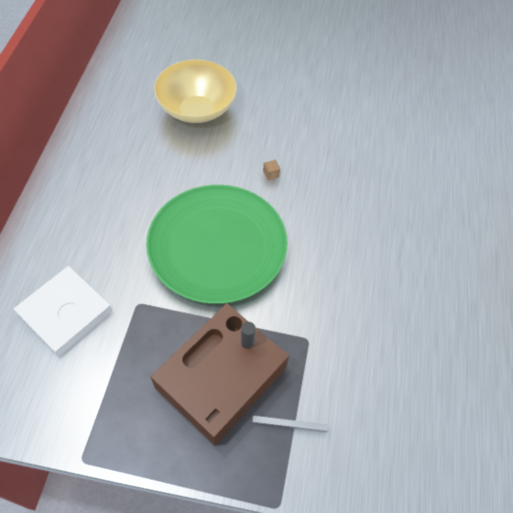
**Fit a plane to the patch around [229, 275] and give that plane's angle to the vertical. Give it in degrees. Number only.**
90

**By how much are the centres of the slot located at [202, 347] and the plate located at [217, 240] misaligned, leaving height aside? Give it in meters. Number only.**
0.217

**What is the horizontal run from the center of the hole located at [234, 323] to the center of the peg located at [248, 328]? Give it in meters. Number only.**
0.038

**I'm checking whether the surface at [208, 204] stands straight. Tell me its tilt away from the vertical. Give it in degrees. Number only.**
69

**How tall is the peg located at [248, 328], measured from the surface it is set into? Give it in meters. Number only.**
0.055

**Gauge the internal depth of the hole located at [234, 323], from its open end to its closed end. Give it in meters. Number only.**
0.047

